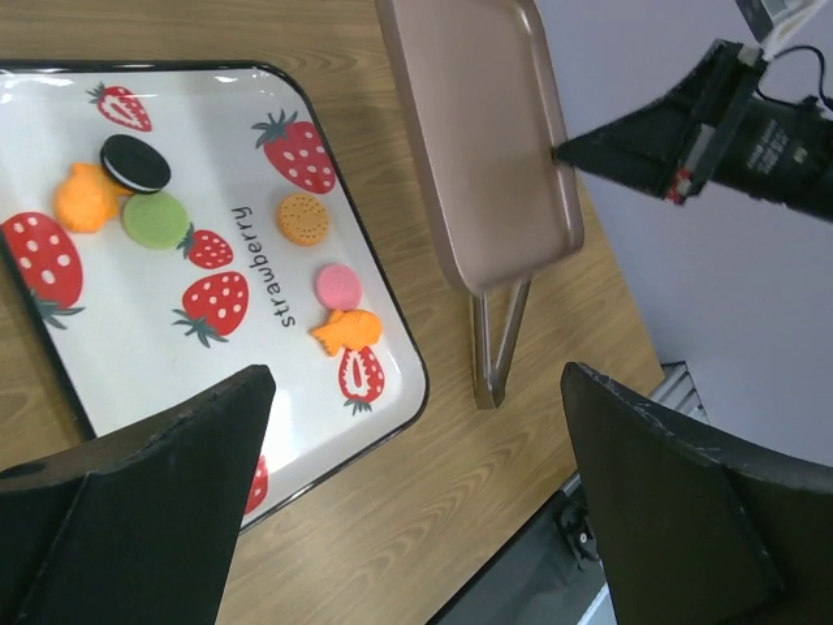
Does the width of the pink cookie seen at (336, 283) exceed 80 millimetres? no
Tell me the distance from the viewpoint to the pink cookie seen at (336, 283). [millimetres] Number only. 454
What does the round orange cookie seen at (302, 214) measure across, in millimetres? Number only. 47
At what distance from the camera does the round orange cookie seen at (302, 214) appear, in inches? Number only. 17.5
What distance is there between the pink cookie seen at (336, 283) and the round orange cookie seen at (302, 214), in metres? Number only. 0.067
